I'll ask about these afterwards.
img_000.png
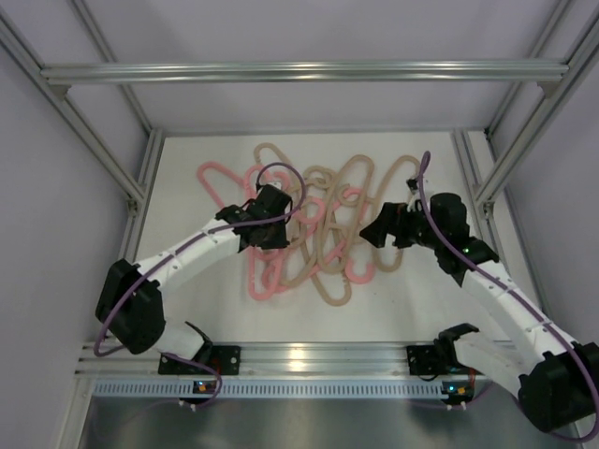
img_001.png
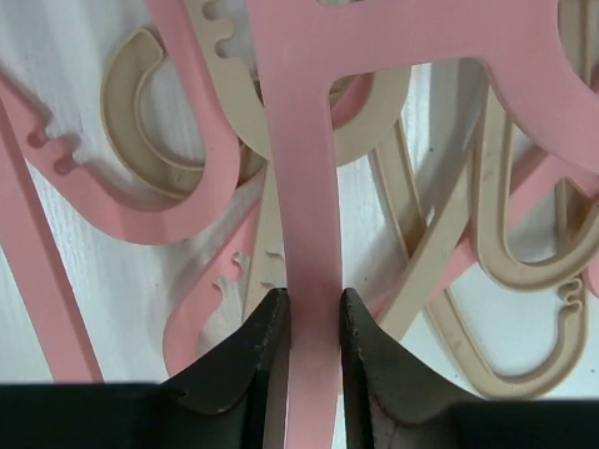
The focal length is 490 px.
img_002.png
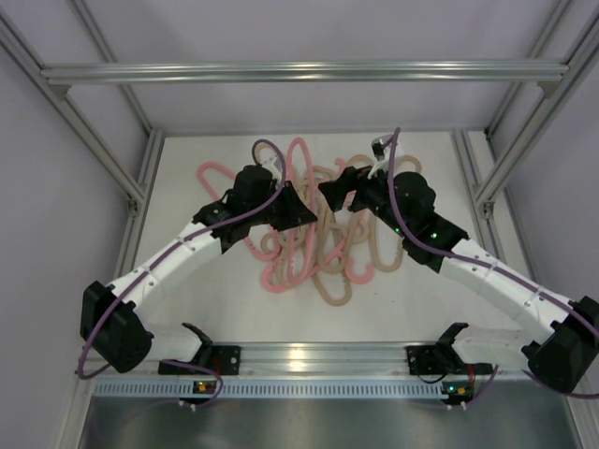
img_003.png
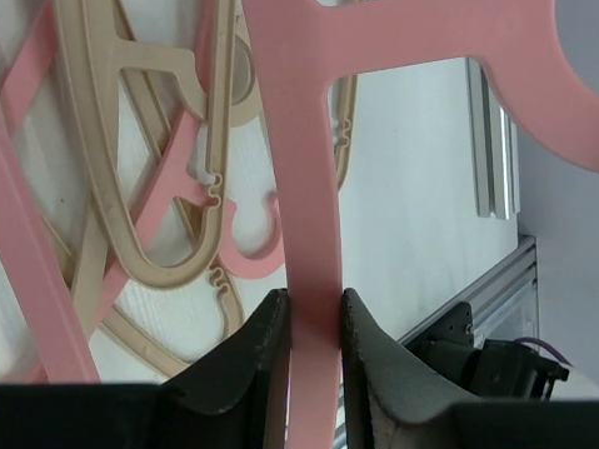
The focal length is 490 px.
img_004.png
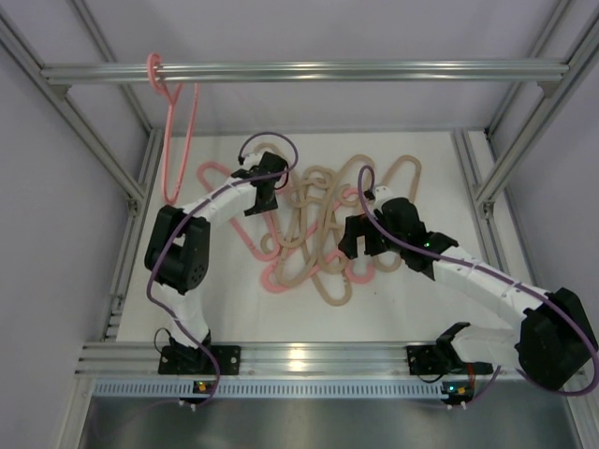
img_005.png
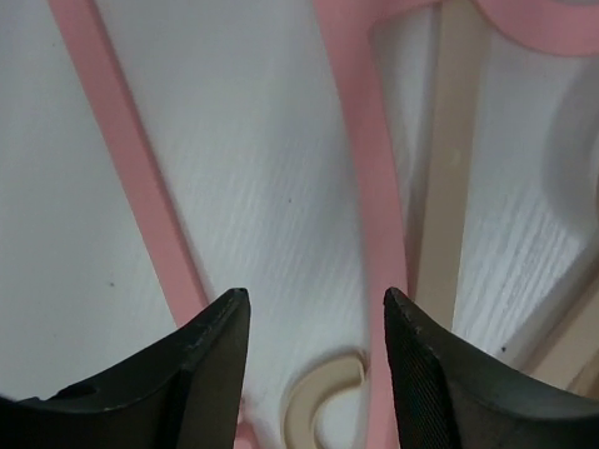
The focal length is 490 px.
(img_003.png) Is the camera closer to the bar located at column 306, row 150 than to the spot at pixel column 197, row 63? Yep.
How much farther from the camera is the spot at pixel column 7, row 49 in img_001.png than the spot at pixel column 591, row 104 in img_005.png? 1.1 inches.
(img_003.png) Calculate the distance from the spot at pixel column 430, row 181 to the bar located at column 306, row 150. 17.9 inches.
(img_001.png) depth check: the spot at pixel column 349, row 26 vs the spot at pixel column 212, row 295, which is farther The spot at pixel column 212, row 295.
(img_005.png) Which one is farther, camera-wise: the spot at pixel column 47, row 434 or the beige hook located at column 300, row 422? The beige hook located at column 300, row 422.
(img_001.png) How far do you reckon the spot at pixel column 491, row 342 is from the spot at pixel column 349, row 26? 9.0 inches.
